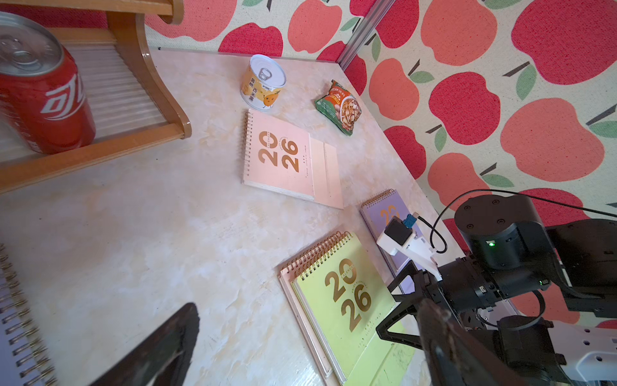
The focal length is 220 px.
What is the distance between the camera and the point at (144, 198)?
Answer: Somewhere near 26.9cm.
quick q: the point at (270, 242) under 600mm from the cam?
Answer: Yes.
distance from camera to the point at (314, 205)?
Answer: 40.9cm.
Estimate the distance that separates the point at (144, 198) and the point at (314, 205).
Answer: ~25.9cm
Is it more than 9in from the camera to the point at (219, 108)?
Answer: Yes.
